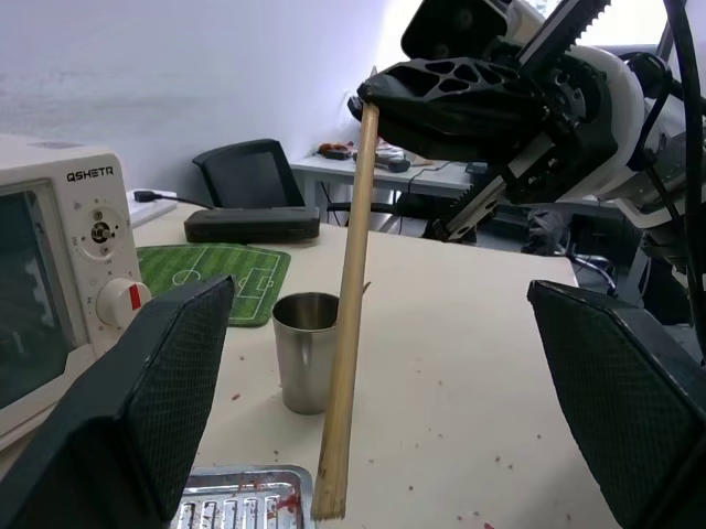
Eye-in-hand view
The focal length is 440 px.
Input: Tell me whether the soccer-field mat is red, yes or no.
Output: No, it is green.
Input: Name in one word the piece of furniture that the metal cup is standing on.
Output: Table
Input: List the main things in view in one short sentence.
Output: There is a toy-like white oven, a metal cup, a wooden stick, a green soccer-field mat, a metal tray, a black case, an office chair and a robot arm.
Input: So how far away from us is the surface at (x=393, y=72) in this picture?
Output: 14.1 cm
Input: Depth to the surface at (x=344, y=360), please.
Output: 8.1 cm
